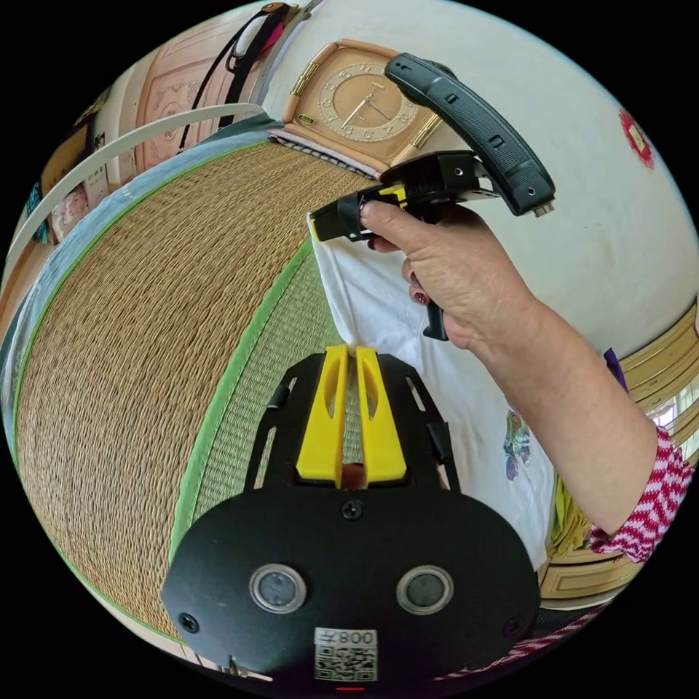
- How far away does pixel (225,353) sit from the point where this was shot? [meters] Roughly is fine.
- about 0.16 m
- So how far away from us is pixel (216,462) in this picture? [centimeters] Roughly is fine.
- about 13 cm
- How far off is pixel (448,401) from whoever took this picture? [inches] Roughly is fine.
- about 10 in
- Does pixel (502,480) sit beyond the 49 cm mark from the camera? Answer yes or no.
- no
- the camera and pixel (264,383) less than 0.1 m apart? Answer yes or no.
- no
